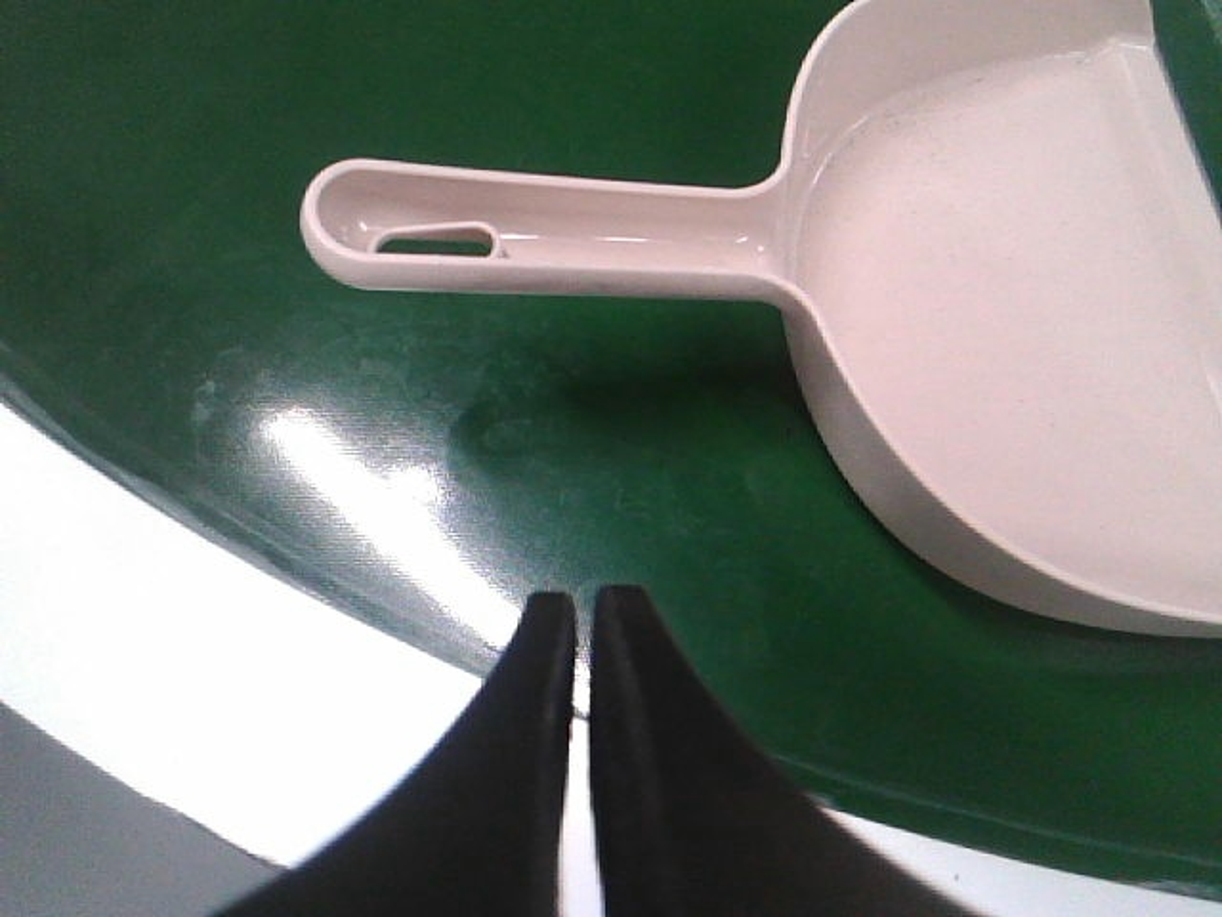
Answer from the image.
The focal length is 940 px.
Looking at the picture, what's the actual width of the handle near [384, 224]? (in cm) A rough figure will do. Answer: Maybe 3 cm.
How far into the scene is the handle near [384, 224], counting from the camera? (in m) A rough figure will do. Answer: Around 0.24 m.
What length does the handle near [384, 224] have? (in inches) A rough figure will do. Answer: Roughly 5 in at its longest.
